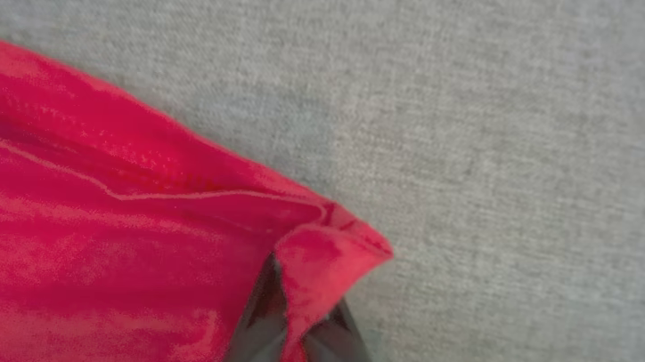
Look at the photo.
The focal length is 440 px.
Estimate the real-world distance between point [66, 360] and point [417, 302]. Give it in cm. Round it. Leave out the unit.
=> 9
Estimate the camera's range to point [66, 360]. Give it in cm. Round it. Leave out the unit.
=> 10
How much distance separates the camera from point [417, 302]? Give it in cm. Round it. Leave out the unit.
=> 10
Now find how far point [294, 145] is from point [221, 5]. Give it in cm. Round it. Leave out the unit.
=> 4
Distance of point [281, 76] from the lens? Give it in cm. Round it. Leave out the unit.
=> 11
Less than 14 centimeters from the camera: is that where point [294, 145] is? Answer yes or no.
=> yes
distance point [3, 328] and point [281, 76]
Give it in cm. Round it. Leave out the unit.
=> 9
